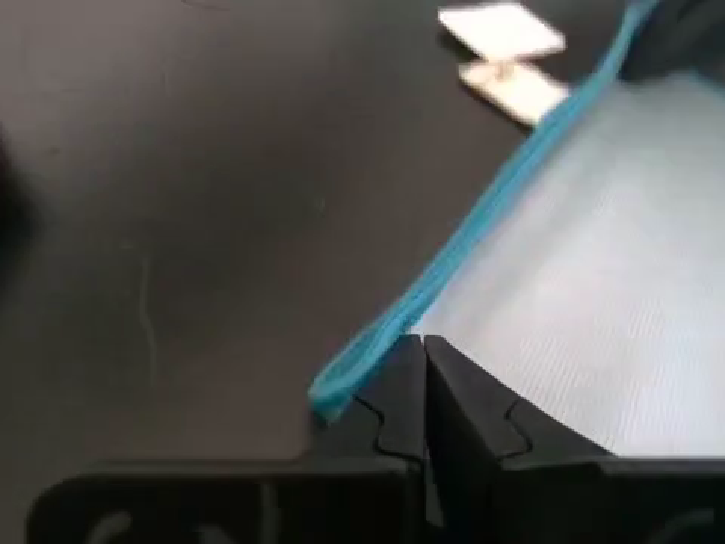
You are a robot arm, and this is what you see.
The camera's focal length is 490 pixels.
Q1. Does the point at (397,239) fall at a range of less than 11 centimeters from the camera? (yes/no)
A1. No

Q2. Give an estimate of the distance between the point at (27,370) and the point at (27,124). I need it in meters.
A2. 0.083 meters

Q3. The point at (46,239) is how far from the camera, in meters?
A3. 0.128 meters

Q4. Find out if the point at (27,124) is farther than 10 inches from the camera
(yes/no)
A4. No

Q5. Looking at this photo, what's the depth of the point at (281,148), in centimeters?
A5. 15.5 centimeters

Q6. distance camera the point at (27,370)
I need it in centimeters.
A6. 10.9 centimeters

